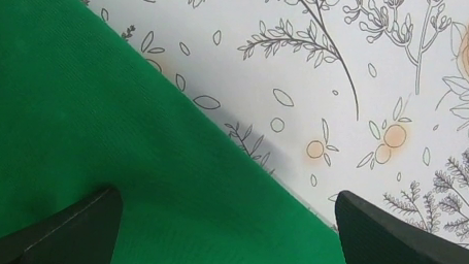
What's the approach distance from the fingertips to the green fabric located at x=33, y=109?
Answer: 1.6 centimeters
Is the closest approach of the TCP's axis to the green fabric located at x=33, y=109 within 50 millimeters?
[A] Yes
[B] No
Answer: [B] No
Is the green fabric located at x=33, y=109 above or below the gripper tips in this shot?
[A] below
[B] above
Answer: [B] above
